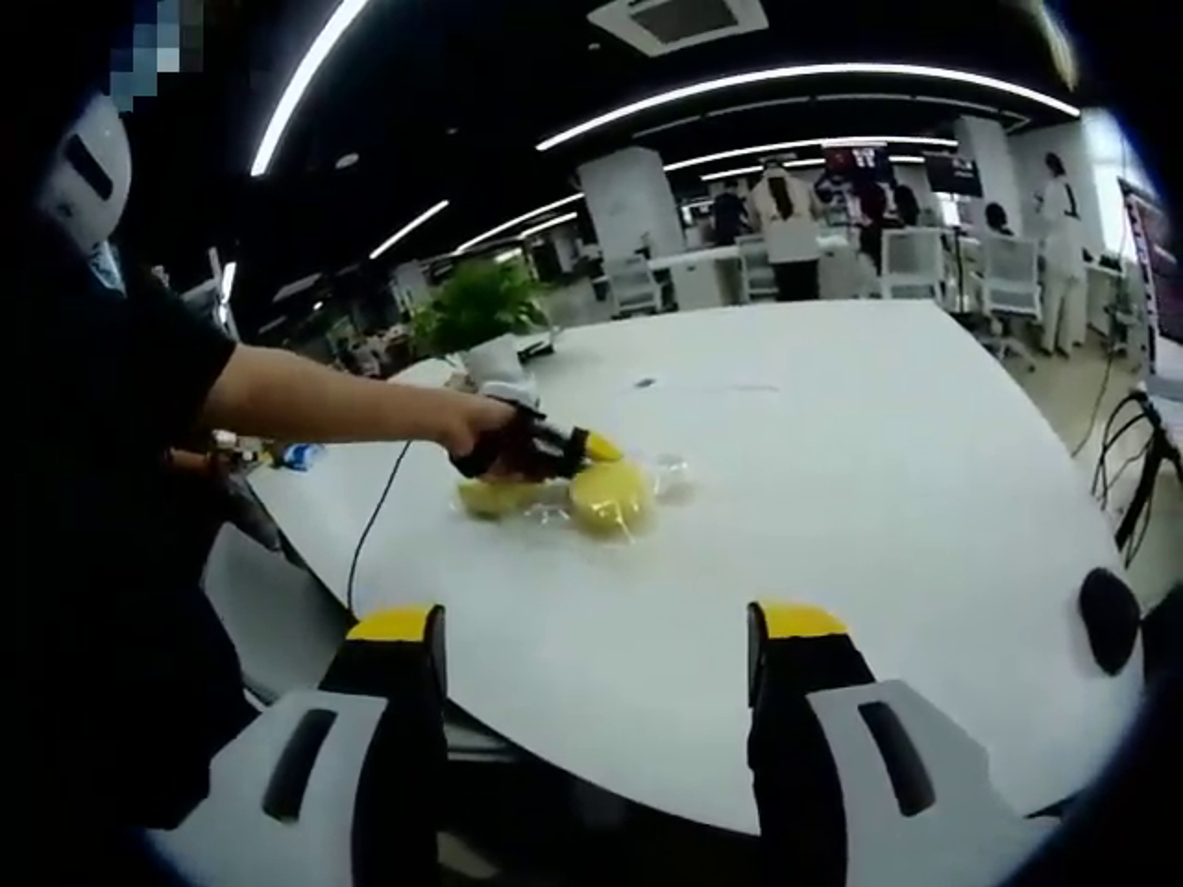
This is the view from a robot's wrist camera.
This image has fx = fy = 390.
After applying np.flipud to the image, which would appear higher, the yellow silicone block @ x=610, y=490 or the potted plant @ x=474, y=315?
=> the yellow silicone block
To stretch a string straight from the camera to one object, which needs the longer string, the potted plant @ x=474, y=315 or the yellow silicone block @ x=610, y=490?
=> the potted plant
